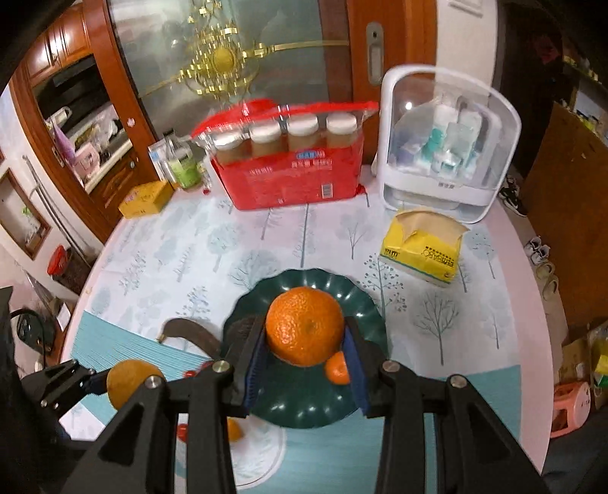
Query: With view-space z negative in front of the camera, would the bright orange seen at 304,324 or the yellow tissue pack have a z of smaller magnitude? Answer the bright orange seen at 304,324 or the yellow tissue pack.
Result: the bright orange
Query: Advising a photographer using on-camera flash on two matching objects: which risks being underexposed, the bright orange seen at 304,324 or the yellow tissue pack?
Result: the yellow tissue pack
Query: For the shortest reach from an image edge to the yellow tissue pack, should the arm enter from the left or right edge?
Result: right
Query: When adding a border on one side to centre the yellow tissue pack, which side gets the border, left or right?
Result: right
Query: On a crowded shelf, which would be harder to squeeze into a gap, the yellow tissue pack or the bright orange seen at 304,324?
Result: the yellow tissue pack
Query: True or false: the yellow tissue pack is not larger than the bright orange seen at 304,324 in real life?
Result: false
